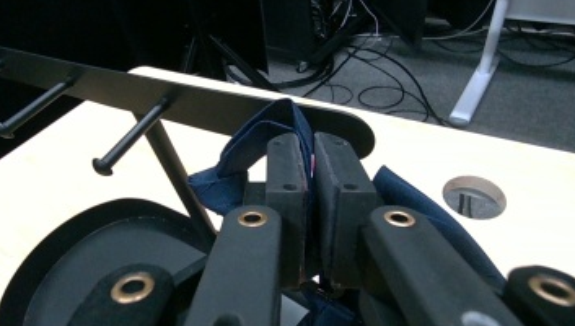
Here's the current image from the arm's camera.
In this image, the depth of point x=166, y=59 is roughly 1.44m.
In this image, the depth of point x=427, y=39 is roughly 1.70m.
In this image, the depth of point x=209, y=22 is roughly 1.35m.
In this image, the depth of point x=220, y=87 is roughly 0.50m.
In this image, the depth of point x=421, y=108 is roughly 1.37m.
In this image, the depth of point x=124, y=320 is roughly 0.05m.
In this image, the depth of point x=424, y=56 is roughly 1.61m.
